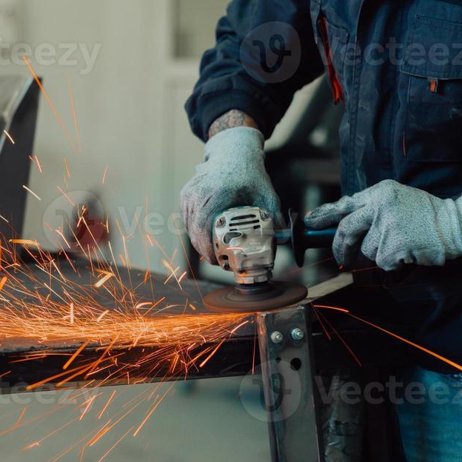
Measured from the camera, the angle grinder is 1.69 metres away.
The direct distance between the grinder cutting disc at (x=255, y=298) and the work glove at (x=400, y=226) works out to 0.20 metres.
Looking through the camera, the grinder cutting disc is about 1.71 metres away.
